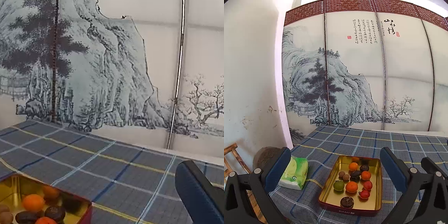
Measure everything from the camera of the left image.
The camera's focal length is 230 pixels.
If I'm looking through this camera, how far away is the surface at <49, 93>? 972 millimeters.
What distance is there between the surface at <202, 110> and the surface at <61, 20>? 648 millimeters.
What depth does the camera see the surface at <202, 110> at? 828 millimeters.
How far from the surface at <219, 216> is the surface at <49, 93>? 956 millimeters.
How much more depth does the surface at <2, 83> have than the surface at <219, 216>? 946 millimeters.
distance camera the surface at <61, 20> 877 millimeters.
